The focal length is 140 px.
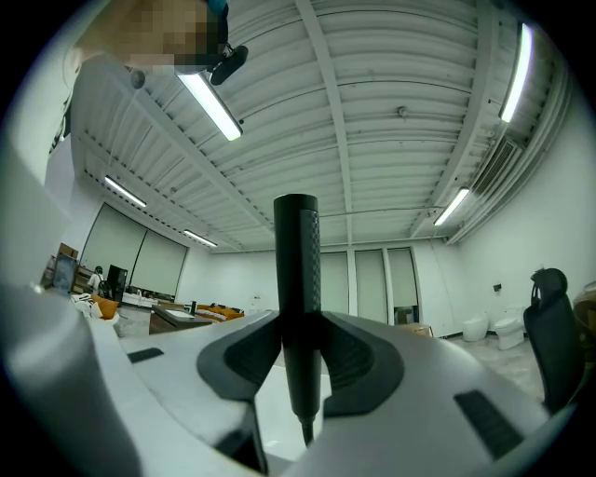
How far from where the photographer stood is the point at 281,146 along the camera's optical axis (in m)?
1.662

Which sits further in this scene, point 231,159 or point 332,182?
point 332,182

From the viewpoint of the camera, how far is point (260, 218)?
3.137 meters

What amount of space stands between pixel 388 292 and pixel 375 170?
2986 mm

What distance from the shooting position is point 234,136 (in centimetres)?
121.9

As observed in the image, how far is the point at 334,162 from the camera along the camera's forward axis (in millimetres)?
1835

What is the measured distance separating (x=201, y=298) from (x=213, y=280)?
923mm

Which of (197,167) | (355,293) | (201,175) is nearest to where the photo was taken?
(197,167)

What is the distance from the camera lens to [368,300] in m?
3.358

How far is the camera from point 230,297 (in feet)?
14.641

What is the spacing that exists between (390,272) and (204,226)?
5.465m

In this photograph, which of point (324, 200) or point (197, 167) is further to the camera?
point (324, 200)

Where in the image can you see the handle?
(297, 298)

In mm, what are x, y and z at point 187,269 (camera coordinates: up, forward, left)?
(-1074, 4475, 4267)

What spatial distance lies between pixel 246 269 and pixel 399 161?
505.8cm

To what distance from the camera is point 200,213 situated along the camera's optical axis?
3.201m

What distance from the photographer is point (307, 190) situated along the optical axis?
2.410 m

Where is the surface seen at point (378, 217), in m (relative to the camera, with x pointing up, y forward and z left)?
(0.552, 2.976, -1.811)
